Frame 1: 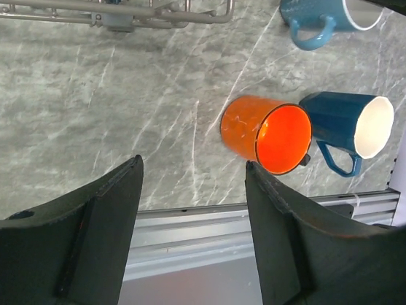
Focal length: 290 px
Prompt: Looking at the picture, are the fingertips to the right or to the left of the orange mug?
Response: left

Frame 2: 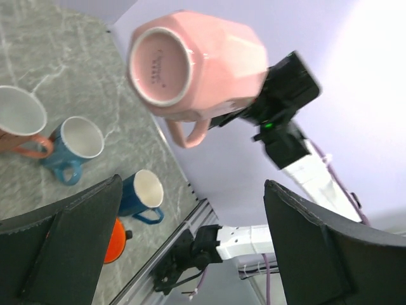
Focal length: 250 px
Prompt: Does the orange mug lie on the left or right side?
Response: left

